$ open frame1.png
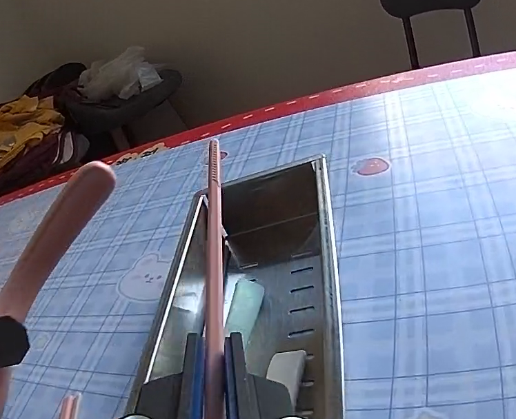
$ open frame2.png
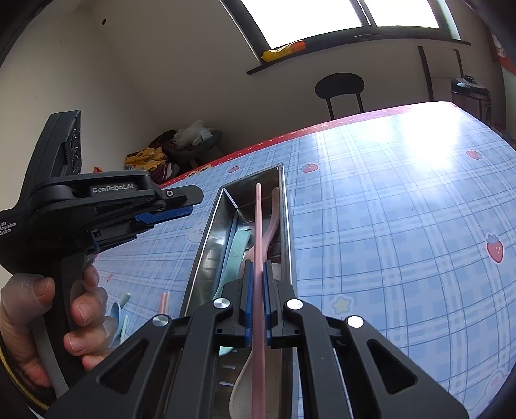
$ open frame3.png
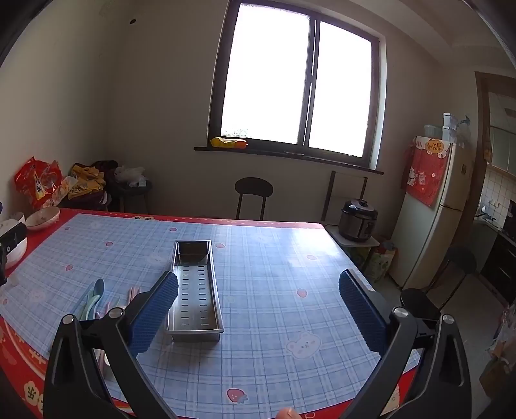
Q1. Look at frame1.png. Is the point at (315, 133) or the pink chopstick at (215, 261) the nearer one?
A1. The pink chopstick at (215, 261)

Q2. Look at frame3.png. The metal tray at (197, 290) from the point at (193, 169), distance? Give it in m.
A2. 1.101 m

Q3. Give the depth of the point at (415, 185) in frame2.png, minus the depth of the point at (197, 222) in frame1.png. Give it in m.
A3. -0.112 m

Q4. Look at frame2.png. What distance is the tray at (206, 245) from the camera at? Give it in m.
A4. 0.201 m

